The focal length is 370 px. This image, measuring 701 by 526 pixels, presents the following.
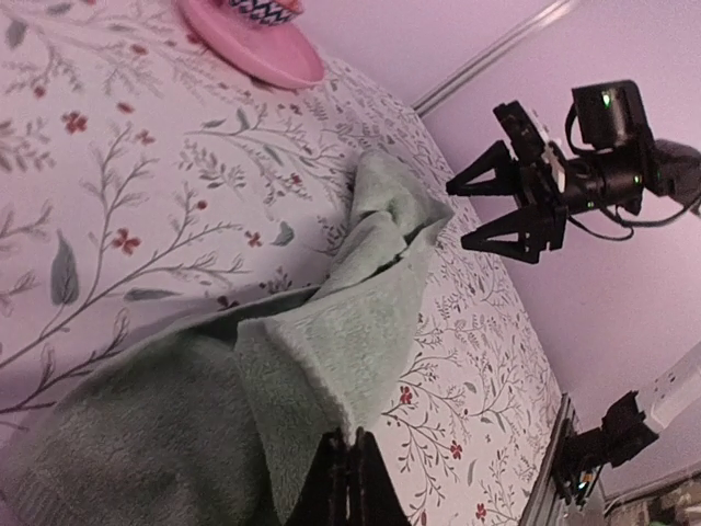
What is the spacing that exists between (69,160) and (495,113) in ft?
0.985

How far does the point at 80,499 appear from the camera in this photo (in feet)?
0.281

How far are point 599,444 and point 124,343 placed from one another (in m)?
0.598

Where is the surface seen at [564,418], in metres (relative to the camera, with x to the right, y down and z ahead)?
(0.392, 0.288, 0.553)

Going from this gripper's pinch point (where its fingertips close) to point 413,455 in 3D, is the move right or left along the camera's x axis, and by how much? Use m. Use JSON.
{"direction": "right", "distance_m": 0.045}

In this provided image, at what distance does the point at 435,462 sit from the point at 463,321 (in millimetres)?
192

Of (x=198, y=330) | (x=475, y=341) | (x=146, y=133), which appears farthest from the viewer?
(x=475, y=341)

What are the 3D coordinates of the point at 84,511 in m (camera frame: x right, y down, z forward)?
(-0.089, 0.086, 0.084)

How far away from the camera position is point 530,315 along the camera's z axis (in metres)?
0.706

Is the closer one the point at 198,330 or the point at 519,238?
the point at 198,330

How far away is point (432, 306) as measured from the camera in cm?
36.0

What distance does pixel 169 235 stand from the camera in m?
0.177

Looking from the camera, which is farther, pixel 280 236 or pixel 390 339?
pixel 280 236

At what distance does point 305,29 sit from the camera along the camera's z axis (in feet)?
1.745

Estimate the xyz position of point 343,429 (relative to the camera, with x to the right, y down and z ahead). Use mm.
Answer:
(-1, 45, 91)

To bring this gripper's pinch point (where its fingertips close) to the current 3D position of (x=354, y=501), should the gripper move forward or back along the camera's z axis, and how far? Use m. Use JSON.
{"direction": "back", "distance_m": 0.026}

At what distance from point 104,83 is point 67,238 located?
117mm

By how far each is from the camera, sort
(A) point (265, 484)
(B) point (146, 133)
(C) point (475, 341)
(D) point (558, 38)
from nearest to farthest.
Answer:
(A) point (265, 484) < (B) point (146, 133) < (C) point (475, 341) < (D) point (558, 38)

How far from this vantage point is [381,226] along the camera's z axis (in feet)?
0.893

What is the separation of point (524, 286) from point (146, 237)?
0.726 meters

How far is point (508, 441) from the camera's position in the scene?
34.6 centimetres

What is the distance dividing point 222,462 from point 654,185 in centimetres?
40.5

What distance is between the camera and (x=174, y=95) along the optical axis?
0.230 meters

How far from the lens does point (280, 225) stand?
25.0 centimetres

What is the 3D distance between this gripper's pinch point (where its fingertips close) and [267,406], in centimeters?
4.5

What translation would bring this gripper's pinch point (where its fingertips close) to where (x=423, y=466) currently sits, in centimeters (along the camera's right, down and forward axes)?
(5.3, 9.4, 13.6)

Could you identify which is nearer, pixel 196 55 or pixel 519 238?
pixel 196 55
